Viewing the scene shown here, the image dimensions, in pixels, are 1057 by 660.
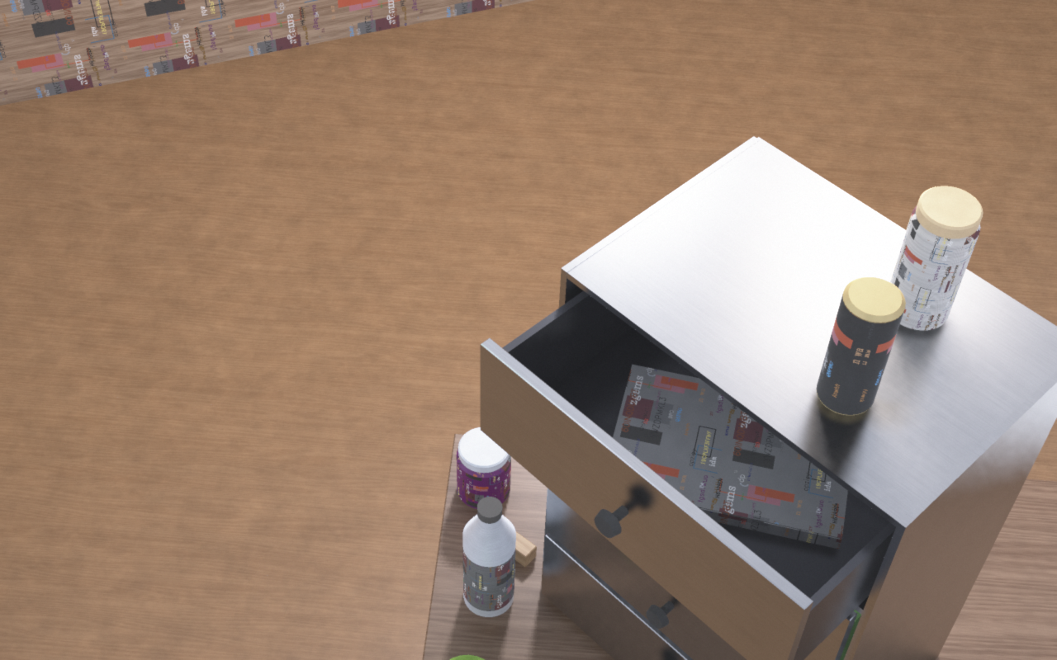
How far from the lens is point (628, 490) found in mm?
1275

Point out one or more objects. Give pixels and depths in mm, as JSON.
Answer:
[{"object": "jar", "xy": [481, 469], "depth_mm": 1842}, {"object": "book", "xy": [727, 459], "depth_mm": 1401}]

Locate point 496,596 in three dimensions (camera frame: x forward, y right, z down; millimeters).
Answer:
(1771, -40, 335)

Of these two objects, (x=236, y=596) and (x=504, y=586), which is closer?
(x=504, y=586)

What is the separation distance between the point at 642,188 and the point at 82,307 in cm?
140.2

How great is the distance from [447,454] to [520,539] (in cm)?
119.5

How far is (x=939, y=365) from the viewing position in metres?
1.323

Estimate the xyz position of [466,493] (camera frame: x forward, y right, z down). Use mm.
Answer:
(1892, -82, 219)

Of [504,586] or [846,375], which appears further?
[504,586]

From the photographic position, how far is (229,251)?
11.232 ft

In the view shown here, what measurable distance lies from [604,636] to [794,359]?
0.572 meters

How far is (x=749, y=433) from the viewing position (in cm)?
142.3

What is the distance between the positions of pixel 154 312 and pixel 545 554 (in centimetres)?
180.5

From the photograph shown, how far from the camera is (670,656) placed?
1637 mm

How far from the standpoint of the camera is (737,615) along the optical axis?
124.6 centimetres

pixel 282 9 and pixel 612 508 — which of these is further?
pixel 282 9

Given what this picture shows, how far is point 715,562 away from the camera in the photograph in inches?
48.24

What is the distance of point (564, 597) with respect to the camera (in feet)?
5.820
